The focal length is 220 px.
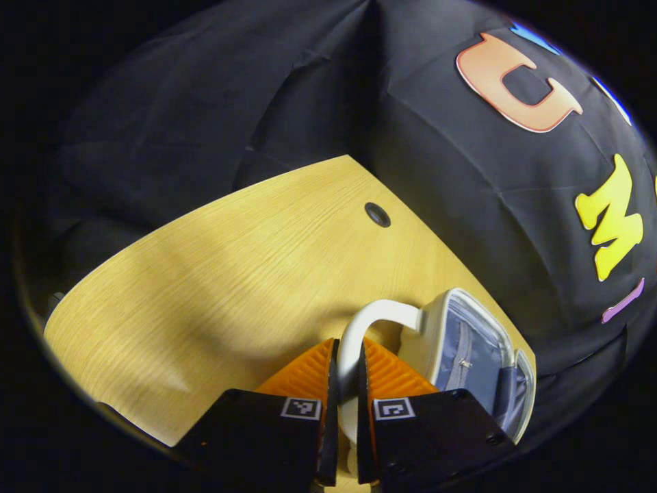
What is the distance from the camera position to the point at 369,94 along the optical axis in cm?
36.2

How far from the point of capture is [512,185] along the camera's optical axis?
0.325m

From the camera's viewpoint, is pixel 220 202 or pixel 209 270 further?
pixel 220 202

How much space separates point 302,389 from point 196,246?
133 mm

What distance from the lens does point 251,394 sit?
0.215ft

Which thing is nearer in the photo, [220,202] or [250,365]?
[250,365]

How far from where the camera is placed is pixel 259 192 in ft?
0.728

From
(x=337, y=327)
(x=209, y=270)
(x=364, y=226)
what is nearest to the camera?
(x=209, y=270)

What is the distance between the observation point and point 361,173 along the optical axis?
1.419 ft

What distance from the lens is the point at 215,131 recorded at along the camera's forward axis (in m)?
0.412

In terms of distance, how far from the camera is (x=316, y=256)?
21.6cm

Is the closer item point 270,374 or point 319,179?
point 270,374

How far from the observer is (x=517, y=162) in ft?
0.966

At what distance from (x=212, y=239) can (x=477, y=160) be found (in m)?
0.474

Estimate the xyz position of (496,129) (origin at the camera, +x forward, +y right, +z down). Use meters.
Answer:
(0.281, 0.327, -0.276)

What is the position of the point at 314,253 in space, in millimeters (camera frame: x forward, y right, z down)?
(218, -14, 8)

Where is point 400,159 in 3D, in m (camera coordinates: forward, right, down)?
(0.420, 0.149, -0.215)

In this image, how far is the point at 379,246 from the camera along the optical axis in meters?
0.298

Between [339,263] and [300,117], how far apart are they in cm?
44.2

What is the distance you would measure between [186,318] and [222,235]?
0.266ft

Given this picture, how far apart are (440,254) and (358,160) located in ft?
0.990

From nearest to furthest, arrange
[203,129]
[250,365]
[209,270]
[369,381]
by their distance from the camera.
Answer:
1. [369,381]
2. [250,365]
3. [209,270]
4. [203,129]

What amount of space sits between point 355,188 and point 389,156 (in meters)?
0.149
